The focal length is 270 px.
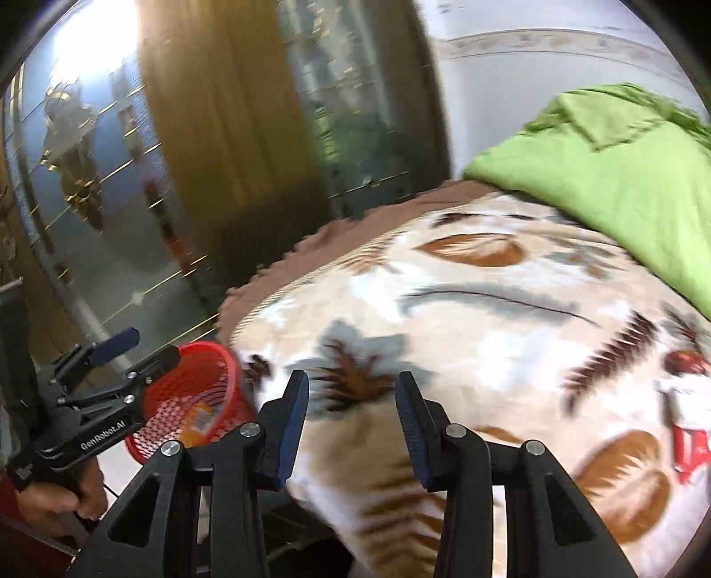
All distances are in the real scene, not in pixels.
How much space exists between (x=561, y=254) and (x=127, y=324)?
3.542 feet

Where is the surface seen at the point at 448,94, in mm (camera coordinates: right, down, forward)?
(385, -842, 786)

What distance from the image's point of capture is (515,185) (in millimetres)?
478

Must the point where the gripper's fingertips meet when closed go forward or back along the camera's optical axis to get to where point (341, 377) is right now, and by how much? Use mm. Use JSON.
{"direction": "forward", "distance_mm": 132}

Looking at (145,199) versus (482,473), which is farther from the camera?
(145,199)

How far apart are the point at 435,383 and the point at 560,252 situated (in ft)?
1.066

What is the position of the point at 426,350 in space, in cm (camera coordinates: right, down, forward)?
(7.5, 4.3, 26.3)

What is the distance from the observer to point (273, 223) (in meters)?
0.759

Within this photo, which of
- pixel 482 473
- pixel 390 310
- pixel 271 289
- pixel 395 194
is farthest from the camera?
pixel 395 194

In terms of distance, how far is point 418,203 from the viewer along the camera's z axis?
556mm

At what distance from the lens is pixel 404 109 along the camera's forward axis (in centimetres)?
78.6

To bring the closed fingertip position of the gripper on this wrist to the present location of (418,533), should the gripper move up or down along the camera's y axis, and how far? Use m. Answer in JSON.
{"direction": "down", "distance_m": 0.126}

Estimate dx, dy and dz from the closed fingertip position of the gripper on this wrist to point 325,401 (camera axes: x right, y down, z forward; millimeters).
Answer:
(-26, 53, 119)

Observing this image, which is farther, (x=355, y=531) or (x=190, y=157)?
(x=190, y=157)

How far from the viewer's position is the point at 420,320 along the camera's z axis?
0.296 metres

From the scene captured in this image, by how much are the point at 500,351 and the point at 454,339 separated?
5.1 centimetres

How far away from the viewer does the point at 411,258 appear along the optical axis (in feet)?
1.287

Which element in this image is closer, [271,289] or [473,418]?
[473,418]

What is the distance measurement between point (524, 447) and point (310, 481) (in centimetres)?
20.0

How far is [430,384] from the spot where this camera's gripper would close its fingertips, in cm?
12.9

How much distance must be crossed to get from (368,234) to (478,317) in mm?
273

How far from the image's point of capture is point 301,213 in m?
0.791

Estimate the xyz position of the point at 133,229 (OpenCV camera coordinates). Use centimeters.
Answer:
(-59.3, -21.2, 54.5)

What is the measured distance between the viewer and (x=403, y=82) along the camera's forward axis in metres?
0.725

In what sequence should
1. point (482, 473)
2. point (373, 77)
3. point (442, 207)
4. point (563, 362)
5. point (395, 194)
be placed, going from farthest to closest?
1. point (395, 194)
2. point (373, 77)
3. point (442, 207)
4. point (563, 362)
5. point (482, 473)

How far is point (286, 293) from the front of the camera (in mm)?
405

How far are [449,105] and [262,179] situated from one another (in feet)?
2.595
